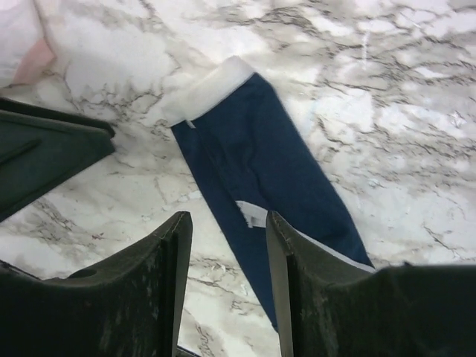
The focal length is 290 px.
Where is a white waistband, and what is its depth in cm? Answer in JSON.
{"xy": [190, 103], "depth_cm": 22.7}
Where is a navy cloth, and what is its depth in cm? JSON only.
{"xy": [245, 152], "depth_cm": 22.1}
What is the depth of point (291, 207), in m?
0.218
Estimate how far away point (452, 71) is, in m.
0.195
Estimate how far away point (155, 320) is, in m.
0.084
